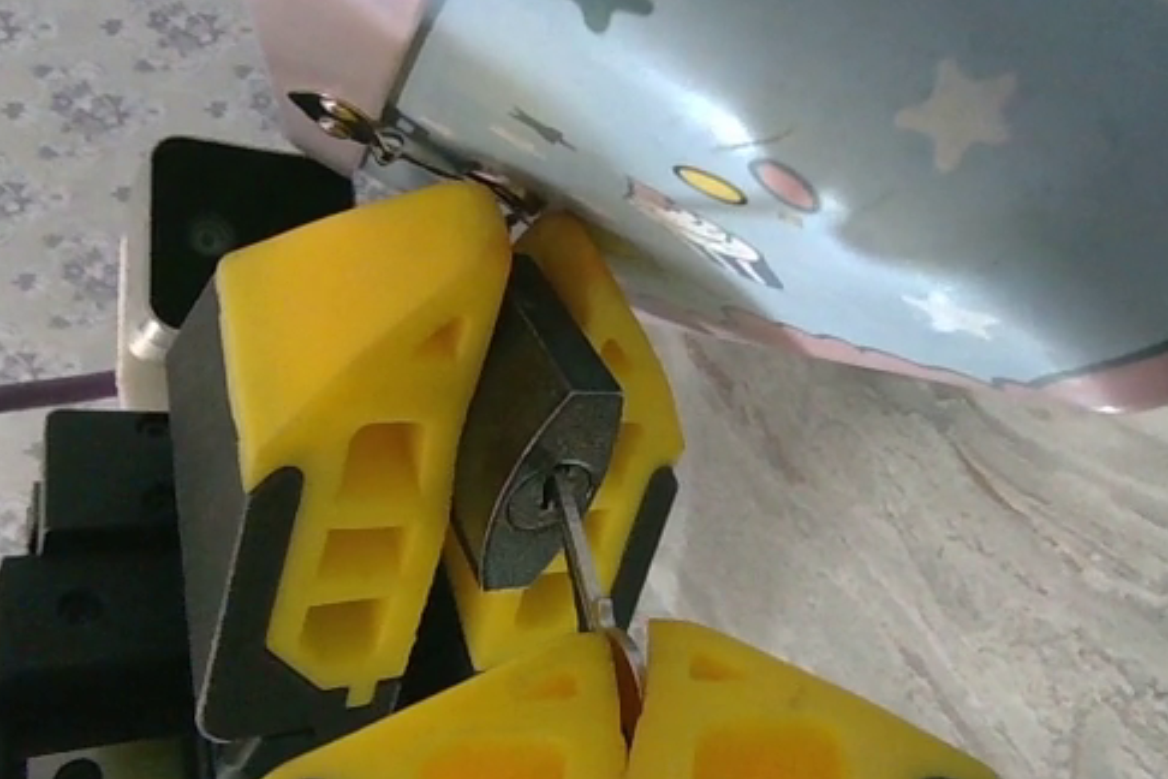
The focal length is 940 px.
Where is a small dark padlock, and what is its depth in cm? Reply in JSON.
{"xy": [525, 421], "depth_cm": 10.6}
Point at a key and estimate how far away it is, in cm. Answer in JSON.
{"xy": [585, 559], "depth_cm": 10.4}
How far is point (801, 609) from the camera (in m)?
0.281
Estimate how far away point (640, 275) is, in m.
0.127
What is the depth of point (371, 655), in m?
0.120
